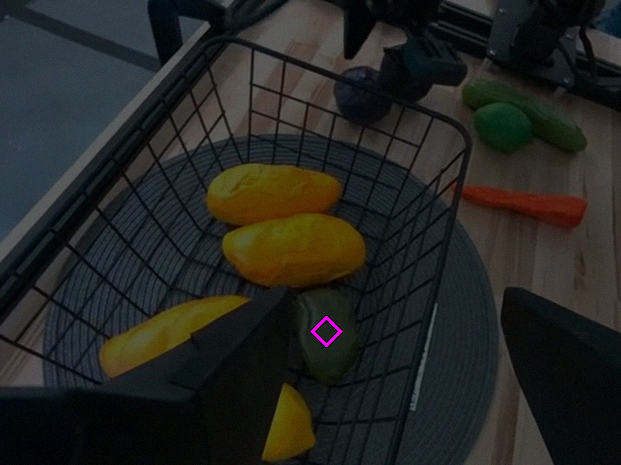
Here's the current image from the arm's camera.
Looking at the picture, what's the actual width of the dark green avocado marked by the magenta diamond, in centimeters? roughly 4.3 centimetres
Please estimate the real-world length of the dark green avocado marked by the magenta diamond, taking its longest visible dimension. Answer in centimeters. roughly 6.9 centimetres
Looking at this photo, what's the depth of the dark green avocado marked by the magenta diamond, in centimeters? roughly 30.9 centimetres
